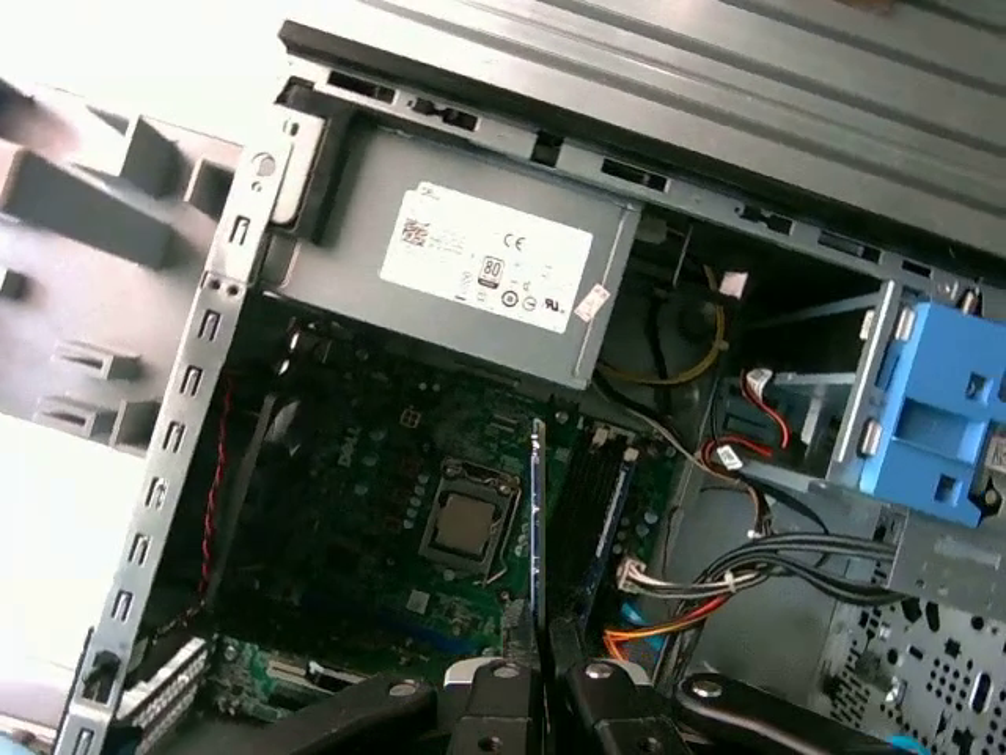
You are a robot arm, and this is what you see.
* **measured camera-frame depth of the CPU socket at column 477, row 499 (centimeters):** 38.9
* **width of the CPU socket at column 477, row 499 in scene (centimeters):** 4.8
